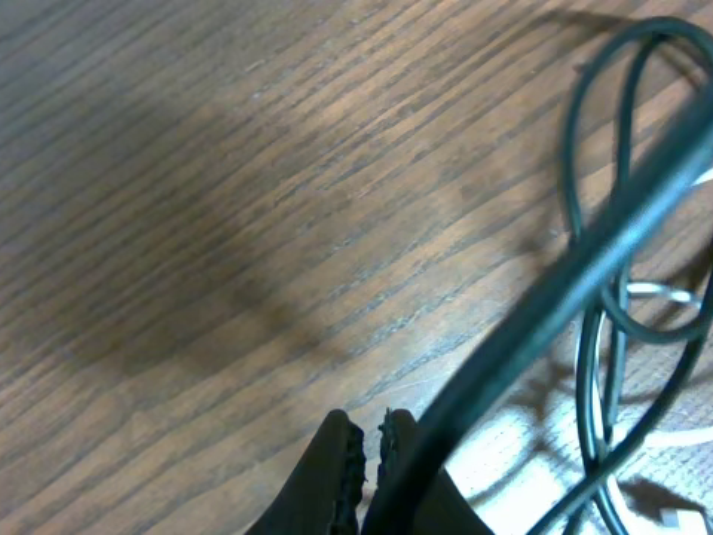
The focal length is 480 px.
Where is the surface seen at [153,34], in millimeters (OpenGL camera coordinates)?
(-68, 78, -164)

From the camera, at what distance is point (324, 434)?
8.1 centimetres

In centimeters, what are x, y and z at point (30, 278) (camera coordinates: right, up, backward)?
(-10.7, -0.4, -16.0)

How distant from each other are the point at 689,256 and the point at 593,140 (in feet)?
0.174

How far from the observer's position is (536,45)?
6.55 inches

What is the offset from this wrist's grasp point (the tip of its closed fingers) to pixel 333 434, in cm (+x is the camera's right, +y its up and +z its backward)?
(-0.5, 0.6, 1.4)

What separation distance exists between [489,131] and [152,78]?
0.116 meters

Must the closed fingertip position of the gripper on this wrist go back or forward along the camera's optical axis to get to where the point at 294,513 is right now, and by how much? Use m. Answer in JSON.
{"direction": "back", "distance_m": 0.036}

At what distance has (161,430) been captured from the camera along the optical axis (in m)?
0.159

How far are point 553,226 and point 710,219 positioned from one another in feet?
0.189

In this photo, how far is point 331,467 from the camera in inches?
2.76

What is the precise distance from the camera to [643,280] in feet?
0.539

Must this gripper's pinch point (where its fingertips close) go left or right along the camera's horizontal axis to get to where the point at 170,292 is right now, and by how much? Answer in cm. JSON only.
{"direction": "left", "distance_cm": 6.3}

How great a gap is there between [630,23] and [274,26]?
0.126 m

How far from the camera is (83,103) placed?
16.2 centimetres

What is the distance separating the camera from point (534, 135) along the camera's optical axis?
165 mm

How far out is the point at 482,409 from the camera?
0.525 ft

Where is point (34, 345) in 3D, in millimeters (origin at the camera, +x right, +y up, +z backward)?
(-105, -25, -159)

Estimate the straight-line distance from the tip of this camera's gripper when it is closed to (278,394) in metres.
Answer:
0.071

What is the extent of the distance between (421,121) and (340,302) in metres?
0.068

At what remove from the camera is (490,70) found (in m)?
0.166

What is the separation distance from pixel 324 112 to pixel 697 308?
0.481 ft
